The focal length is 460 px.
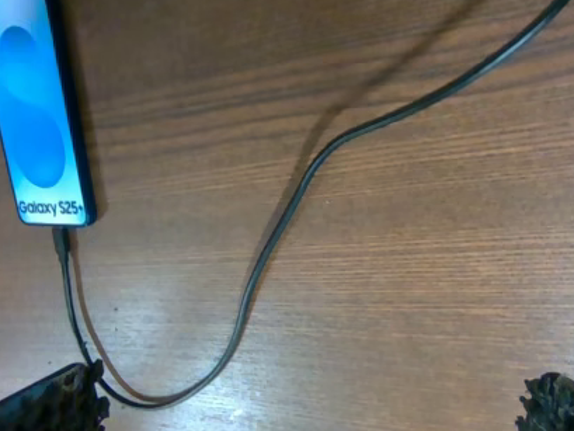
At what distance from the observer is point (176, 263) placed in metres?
0.299

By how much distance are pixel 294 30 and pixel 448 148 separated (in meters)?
0.097

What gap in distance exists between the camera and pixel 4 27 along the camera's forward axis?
0.310 m

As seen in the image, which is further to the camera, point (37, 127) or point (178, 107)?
point (37, 127)

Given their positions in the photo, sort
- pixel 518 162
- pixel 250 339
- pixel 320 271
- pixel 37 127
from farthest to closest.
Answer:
pixel 37 127, pixel 250 339, pixel 320 271, pixel 518 162

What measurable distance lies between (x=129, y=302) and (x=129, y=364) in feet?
0.166

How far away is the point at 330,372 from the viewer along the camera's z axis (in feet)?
0.862

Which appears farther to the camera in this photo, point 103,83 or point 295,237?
point 103,83

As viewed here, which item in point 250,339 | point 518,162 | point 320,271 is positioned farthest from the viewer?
point 250,339

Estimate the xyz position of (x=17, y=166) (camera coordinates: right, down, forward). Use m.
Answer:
(-0.191, -0.035, 0.336)

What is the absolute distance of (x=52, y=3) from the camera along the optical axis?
0.959ft

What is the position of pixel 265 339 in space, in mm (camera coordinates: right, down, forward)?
(-12, 76, 279)

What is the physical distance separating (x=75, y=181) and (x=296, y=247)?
0.529 feet

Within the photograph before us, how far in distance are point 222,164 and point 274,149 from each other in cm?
3.6

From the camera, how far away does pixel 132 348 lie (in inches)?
13.21

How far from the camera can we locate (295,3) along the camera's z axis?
22.7 cm

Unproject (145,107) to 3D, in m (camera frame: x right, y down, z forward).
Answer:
(-0.085, -0.065, 0.283)

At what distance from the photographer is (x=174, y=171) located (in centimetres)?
28.3

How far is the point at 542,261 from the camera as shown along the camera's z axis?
0.199m

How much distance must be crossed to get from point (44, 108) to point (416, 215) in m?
0.250

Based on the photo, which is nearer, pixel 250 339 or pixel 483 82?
pixel 483 82

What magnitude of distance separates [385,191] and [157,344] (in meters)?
0.198

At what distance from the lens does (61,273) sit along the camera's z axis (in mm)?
354
